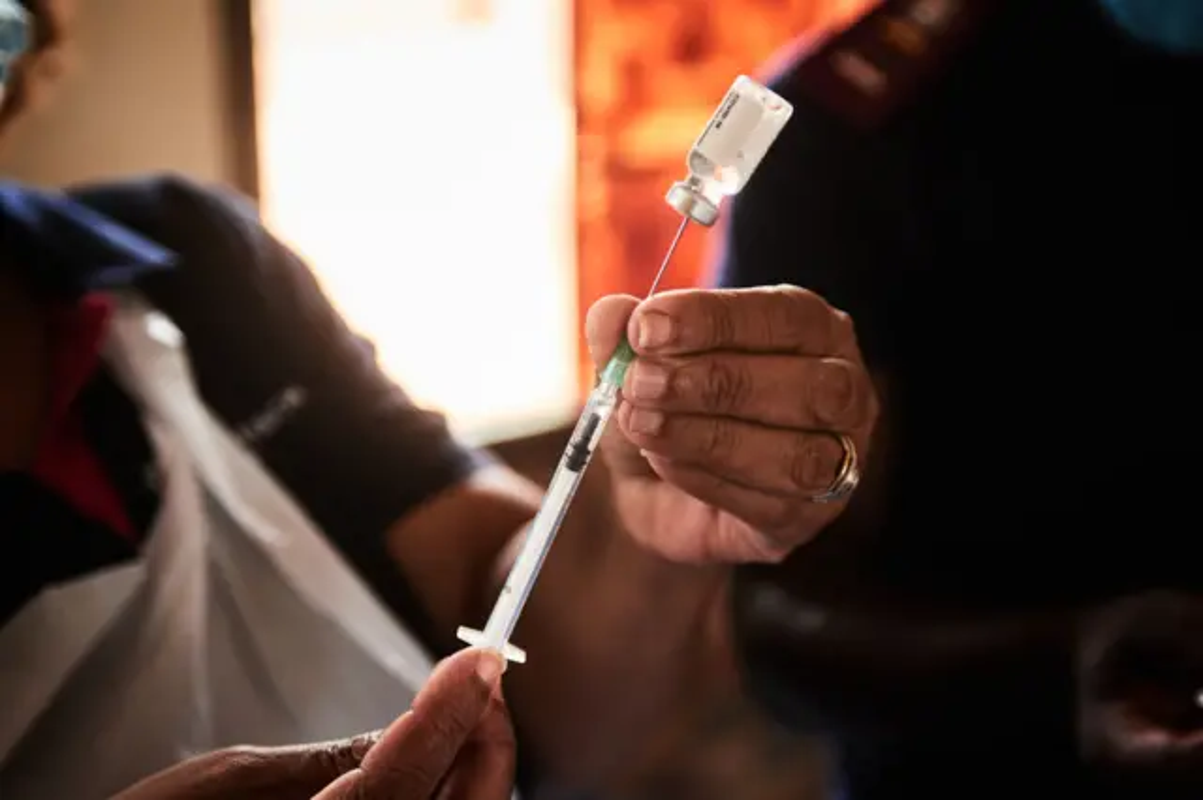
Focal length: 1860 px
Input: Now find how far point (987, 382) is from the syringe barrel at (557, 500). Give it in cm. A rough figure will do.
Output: 24
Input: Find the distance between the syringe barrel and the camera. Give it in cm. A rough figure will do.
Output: 47
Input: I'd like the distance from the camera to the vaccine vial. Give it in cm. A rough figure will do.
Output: 44
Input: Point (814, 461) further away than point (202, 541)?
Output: No.
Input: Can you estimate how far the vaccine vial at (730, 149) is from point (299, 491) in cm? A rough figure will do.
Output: 28
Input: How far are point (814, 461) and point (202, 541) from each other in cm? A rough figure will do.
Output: 24
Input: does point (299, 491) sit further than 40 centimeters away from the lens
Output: Yes.
